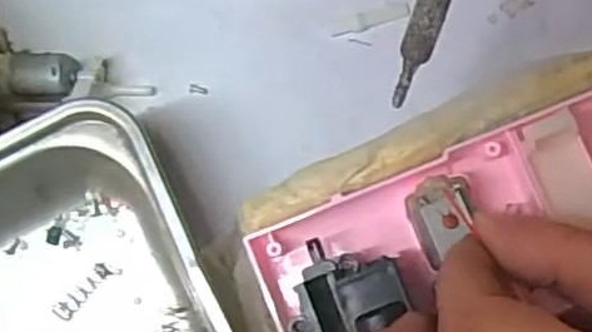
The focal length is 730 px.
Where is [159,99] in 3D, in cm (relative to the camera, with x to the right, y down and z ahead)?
(-5.2, -2.5, 27.9)

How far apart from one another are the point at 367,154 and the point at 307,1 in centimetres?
8.2

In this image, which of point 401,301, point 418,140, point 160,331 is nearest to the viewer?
point 401,301

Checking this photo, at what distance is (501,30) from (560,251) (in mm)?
110

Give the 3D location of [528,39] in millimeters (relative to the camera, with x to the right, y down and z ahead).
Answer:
(87, -47, 268)

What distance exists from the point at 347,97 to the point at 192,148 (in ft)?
0.20

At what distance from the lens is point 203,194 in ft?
0.89

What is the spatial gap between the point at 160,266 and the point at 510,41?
15.3cm

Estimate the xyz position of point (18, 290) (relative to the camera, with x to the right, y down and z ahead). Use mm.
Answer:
(-101, 45, 268)

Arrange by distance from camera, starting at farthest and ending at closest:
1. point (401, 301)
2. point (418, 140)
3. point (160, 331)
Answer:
point (160, 331), point (418, 140), point (401, 301)

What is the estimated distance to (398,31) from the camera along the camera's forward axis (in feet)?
0.90

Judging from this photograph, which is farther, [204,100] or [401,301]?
[204,100]

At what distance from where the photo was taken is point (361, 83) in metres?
0.27

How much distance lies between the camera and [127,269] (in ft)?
0.87

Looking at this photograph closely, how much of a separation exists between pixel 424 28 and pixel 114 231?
0.463 ft

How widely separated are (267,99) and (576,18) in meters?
0.12

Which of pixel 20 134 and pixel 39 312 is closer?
pixel 20 134

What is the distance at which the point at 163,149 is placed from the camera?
0.28 meters

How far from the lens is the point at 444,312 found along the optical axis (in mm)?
173

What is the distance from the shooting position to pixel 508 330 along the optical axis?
0.16 metres

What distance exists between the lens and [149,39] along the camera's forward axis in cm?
28.4

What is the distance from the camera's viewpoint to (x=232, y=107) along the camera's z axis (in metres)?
0.28

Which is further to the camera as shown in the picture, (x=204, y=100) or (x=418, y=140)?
(x=204, y=100)
